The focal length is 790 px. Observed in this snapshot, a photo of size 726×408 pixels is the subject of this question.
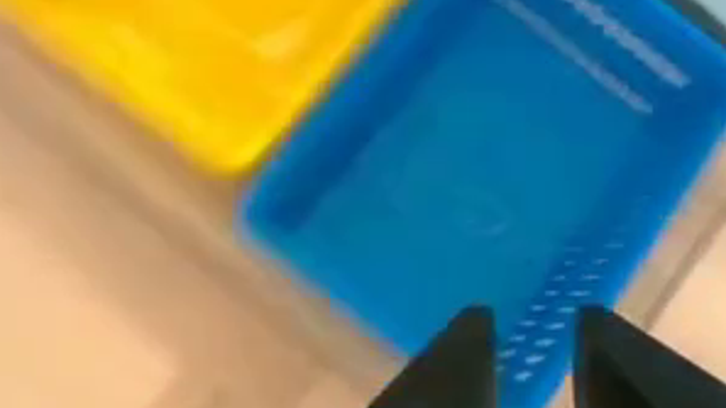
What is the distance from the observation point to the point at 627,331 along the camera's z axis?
0.317ft

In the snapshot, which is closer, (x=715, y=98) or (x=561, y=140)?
(x=715, y=98)

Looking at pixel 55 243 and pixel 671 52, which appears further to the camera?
pixel 55 243

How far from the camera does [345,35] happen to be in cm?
25.5

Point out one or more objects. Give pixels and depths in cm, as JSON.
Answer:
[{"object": "blue basket", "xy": [485, 157], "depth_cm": 31.5}]

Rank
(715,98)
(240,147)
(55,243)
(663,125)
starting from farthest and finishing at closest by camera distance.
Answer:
(55,243)
(663,125)
(715,98)
(240,147)

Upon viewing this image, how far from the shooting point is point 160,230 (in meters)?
0.350

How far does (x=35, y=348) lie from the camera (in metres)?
0.337

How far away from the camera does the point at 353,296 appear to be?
24.9 cm

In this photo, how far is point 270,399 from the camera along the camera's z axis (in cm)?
33.9

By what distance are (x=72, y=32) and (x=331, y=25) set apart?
0.340 feet

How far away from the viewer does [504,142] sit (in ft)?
1.039

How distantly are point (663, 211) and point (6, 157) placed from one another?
269 millimetres

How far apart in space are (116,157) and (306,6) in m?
0.094

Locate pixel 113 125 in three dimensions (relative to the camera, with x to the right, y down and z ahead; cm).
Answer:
(-9.4, -3.0, 31.5)

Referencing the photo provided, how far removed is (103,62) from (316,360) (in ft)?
0.517

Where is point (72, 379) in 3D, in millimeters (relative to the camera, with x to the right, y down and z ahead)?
(-118, 72, 336)

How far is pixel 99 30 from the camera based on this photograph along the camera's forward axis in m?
0.302
